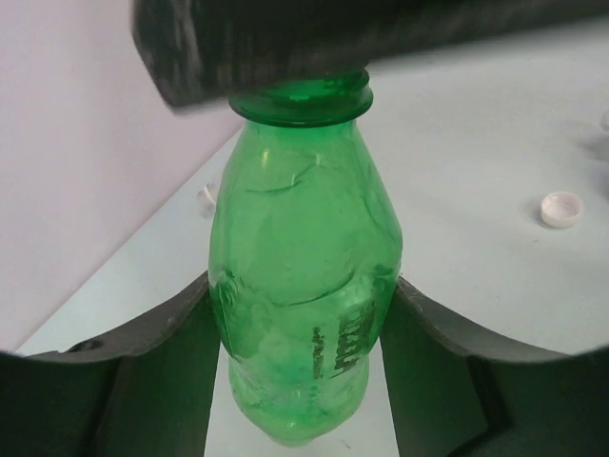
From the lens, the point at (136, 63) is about 51.2 centimeters away.
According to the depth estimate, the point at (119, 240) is 59.6 centimeters from the camera.
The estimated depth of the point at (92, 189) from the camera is 54.0 centimeters.
